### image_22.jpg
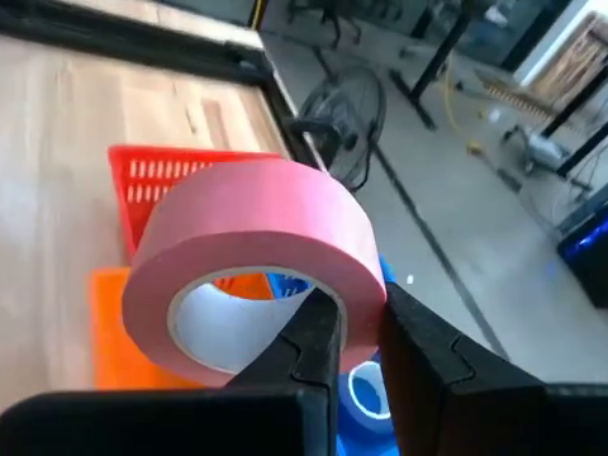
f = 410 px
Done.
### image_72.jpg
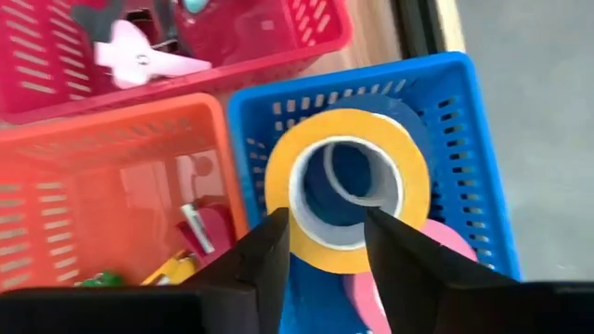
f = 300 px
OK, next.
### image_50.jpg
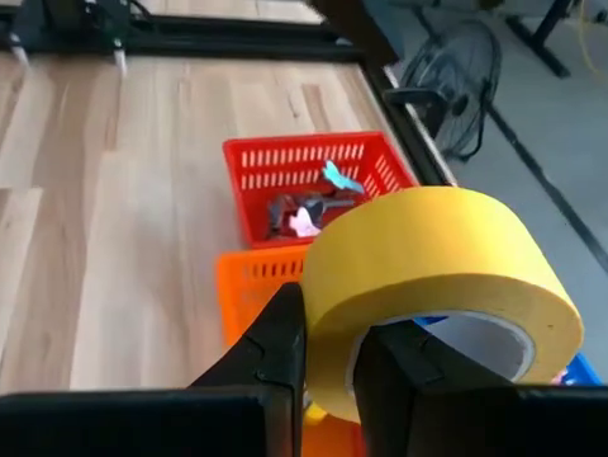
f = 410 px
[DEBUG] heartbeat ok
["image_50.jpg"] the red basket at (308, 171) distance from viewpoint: 15.3 in
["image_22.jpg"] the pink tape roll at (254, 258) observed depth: 3.4 in
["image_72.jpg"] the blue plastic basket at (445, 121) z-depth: 5.9 in
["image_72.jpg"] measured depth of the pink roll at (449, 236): 5.3 in
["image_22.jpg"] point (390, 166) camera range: 95.1 in
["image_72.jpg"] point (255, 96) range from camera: 5.0 in
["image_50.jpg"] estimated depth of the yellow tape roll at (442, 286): 2.9 in
